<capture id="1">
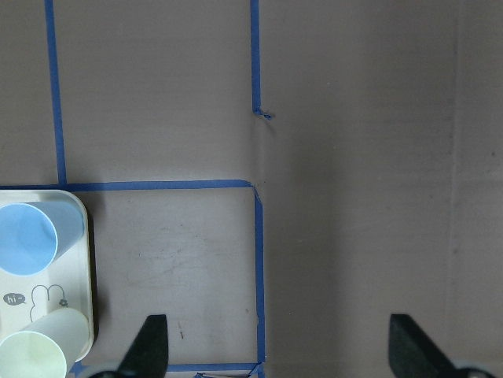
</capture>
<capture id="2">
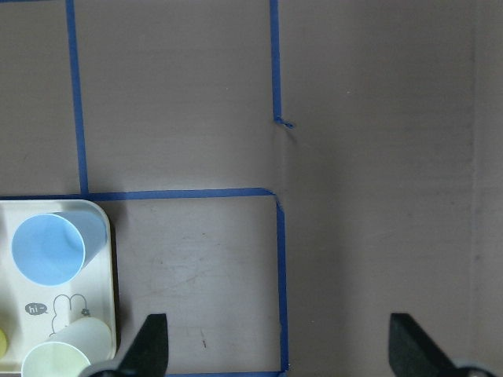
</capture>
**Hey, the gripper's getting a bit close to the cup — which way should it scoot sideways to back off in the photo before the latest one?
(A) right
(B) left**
(A)

